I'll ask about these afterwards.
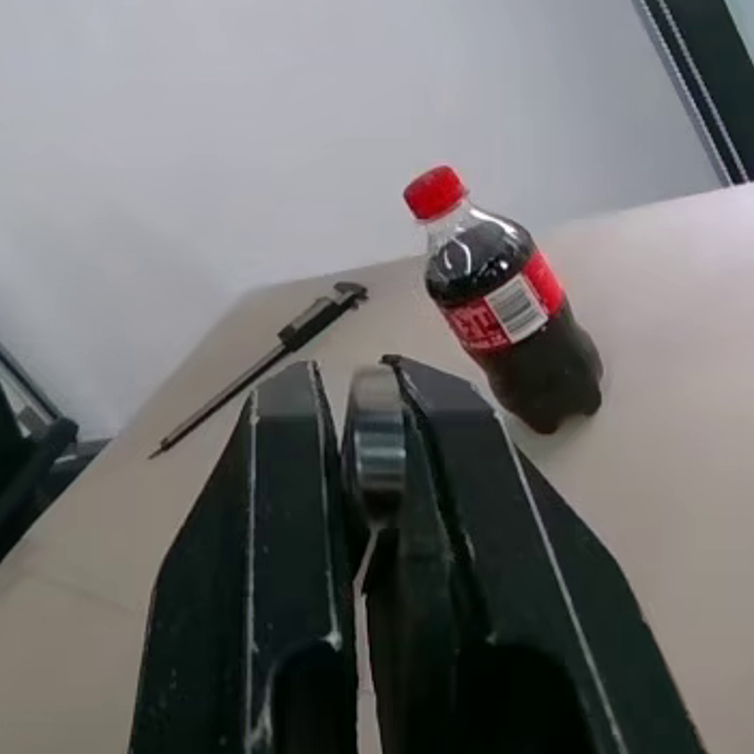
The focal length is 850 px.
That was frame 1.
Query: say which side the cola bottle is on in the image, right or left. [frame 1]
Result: right
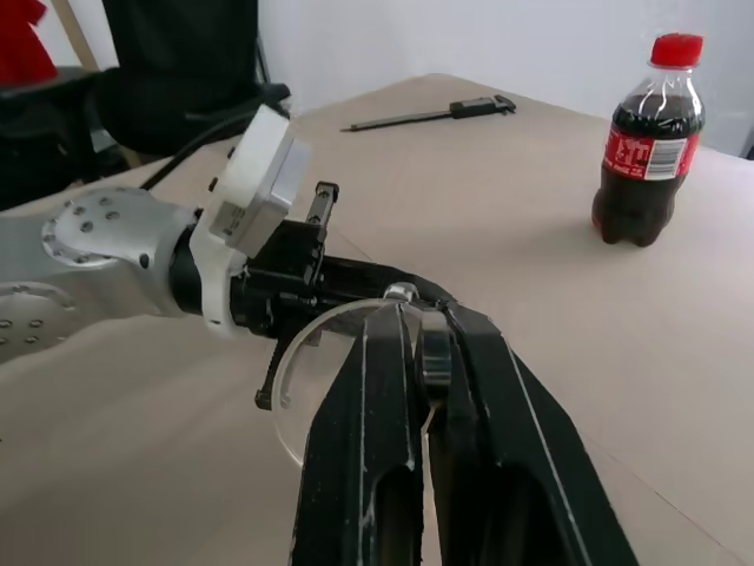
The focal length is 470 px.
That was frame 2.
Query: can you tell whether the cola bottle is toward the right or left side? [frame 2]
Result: right
